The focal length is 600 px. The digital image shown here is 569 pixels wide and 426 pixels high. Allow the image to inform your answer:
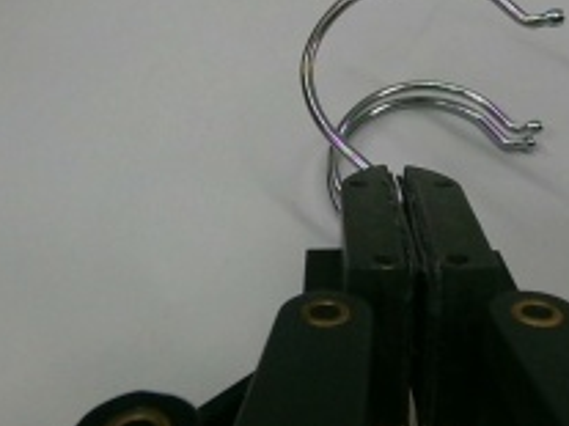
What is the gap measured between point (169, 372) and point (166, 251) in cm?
3.0

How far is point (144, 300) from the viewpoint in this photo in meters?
0.14

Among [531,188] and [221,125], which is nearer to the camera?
[531,188]

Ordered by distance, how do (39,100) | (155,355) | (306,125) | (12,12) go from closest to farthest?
1. (155,355)
2. (306,125)
3. (39,100)
4. (12,12)

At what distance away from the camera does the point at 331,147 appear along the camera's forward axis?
153 millimetres

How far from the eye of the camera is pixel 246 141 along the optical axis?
16.2 cm

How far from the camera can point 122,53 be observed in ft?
0.61

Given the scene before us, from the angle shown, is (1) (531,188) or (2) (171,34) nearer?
(1) (531,188)

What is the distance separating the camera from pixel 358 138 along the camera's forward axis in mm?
156

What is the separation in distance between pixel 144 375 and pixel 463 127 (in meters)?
0.10

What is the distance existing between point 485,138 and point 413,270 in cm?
8.0

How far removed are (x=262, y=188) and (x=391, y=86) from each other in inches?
1.79

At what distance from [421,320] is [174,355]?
2.85 inches

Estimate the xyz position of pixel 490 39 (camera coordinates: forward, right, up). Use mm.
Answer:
(164, 59, 50)

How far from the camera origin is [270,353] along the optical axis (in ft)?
0.21

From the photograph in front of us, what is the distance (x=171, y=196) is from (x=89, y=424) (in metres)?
0.10

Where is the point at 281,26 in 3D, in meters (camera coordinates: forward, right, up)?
(0.180, -0.001, 0.057)

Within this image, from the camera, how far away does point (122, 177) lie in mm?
163

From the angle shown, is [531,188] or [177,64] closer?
[531,188]

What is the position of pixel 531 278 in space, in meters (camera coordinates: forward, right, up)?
(0.130, 0.056, -0.015)

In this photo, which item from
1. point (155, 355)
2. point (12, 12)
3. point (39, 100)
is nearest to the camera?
point (155, 355)

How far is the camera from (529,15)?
0.16 m

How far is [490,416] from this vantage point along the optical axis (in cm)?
7.4
